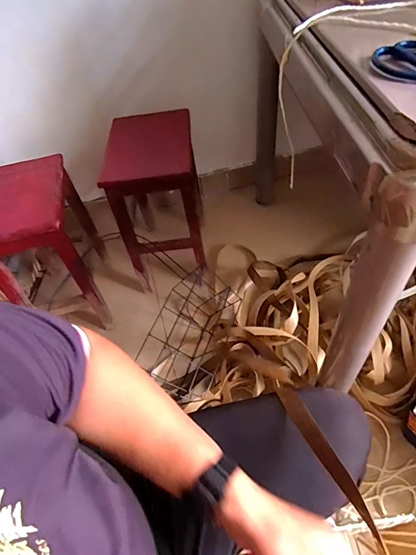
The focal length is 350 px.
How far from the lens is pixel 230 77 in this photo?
1259 mm

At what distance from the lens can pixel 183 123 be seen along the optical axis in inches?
44.36

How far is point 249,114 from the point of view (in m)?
1.359

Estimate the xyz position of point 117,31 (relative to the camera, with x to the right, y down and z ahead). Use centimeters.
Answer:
(-27.5, -74.5, 102.2)

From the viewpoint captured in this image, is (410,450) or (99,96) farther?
(99,96)

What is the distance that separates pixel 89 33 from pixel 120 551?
1.202 meters

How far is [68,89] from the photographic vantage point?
1.204m

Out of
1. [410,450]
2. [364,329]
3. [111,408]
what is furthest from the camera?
[410,450]

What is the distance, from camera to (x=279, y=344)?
100.4 cm

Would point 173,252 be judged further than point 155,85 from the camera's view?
Yes

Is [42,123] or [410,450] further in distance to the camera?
[42,123]

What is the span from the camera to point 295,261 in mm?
1217

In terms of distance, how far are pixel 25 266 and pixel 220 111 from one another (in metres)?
0.912

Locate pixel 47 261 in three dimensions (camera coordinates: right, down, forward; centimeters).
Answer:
(-60.9, -6.2, 132.1)

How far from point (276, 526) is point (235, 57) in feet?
4.366

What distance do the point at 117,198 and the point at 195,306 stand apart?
41.5cm

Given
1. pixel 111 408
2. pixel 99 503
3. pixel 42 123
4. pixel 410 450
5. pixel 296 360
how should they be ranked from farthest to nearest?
pixel 42 123, pixel 296 360, pixel 410 450, pixel 111 408, pixel 99 503

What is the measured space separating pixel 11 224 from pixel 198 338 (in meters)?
0.605

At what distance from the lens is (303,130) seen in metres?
1.334

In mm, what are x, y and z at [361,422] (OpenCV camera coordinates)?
(204, 190, 482)

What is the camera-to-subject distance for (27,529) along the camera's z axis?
0.210 meters

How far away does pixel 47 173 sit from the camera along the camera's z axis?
93.0 centimetres

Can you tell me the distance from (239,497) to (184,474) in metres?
0.050
